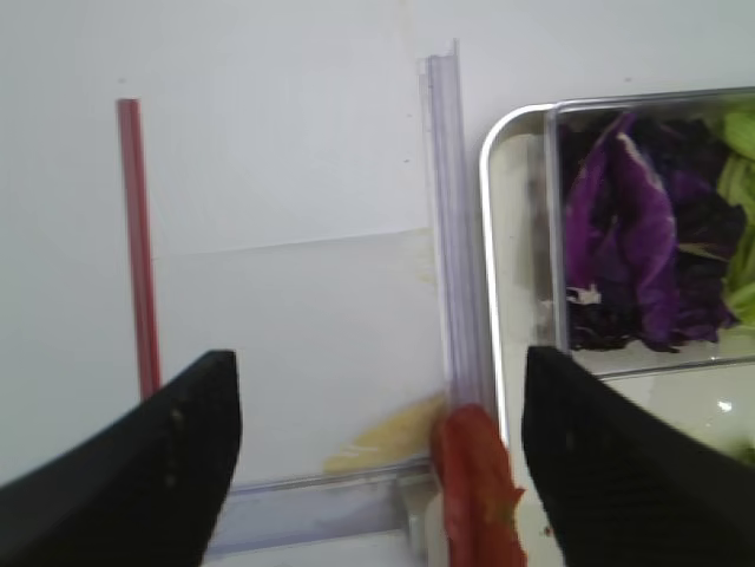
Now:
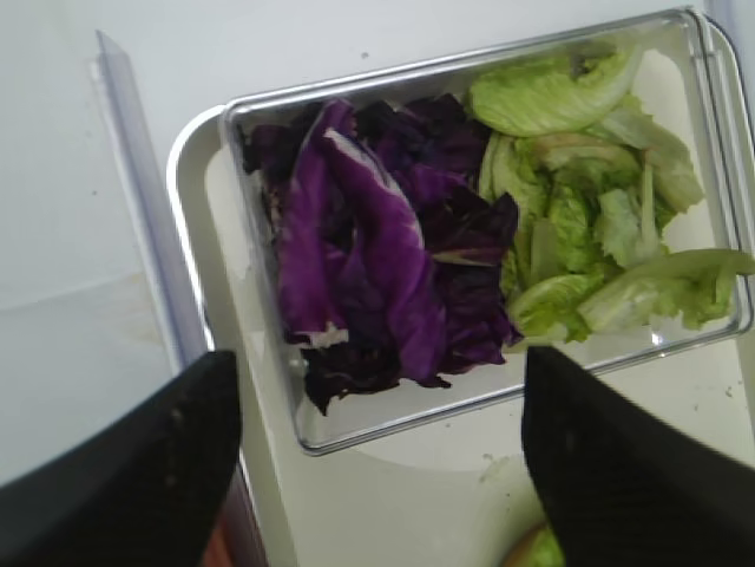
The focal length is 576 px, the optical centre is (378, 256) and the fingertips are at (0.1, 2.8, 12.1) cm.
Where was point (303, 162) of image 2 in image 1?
[593, 156]
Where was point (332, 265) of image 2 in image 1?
[591, 241]
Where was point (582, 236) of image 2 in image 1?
out of view
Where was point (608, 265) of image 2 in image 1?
out of view
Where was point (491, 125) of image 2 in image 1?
[735, 148]
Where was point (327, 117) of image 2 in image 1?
[620, 124]
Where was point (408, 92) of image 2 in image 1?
[667, 113]
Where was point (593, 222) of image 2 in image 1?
out of view
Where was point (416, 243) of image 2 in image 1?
[670, 232]
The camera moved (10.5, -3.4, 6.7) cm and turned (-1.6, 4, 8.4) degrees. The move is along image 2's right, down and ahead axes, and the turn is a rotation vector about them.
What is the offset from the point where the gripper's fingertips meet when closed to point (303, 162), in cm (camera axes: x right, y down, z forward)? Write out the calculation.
In image 1: (593, 156)
Lens distortion: small
Without the rotation = (593, 156) rotated by (1.6, -4, -8.4) degrees = (532, 115)
Parallax in x = 532 - 303 = 229 px
Pixels from centre = 532 - 378 = 154 px
Depth = (focal length * move right - pixels from centre * move ahead) / parallax = (576 * 10.5 - 154 * 6.7) / 229 = (6048 - 1031.8) / 229 = 5016.2 / 229 = 21.9 cm
Right of the camera = (x - centre x) * depth / focal length = (303 - 378) * 21.9 / 576 = -2.9 cm
Down from the camera = (y - centre y) * depth / focal length = (162 - 256) * 21.9 / 576 = -3.6 cm
Offset = (right, down, depth) - fingertips = (-2.9, -3.6, 21.9) - (0.1, 2.8, 12.1) = (-3.0, -6.4, 9.8) cm
Would closing now pinch that exact spot? no
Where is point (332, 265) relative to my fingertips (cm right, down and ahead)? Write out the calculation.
In image 1: (591, 241)
Lens distortion: small
Without the rotation = (591, 241) rotated by (1.6, -4, -8.4) degrees = (541, 198)
Parallax in x = 541 - 332 = 209 px
Pixels from centre = 541 - 378 = 163 px
Depth = (focal length * move right - pixels from centre * move ahead) / parallax = (576 * 10.5 - 163 * 6.7) / 209 = (6048 - 1092.1) / 209 = 4955.9 / 209 = 23.7 cm
Right of the camera = (x - centre x) * depth / focal length = (332 - 378) * 23.7 / 576 = -1.9 cm
Down from the camera = (y - centre y) * depth / focal length = (265 - 256) * 23.7 / 576 = 0.4 cm
Offset = (right, down, depth) - fingertips = (-1.9, 0.4, 23.7) - (0.1, 2.8, 12.1) = (-2.0, -2.4, 11.6) cm
Would closing now pinch that exact spot? no
